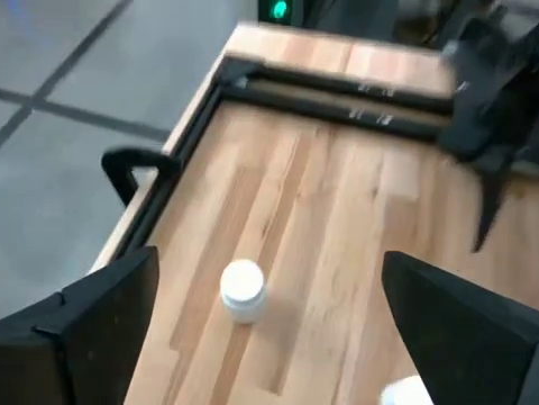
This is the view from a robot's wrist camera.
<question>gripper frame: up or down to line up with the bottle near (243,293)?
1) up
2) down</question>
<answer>2</answer>
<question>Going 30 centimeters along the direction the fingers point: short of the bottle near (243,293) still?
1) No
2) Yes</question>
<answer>1</answer>
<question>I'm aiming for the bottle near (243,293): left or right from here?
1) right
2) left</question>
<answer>2</answer>
